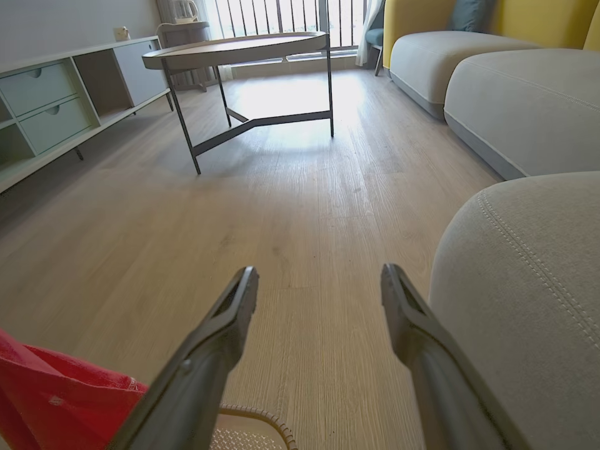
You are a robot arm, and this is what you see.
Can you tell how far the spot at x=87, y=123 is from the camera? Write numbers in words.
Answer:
sixty-one inches
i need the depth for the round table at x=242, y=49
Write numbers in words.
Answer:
forty-two inches
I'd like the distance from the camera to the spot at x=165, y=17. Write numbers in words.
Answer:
one hundred thirteen inches
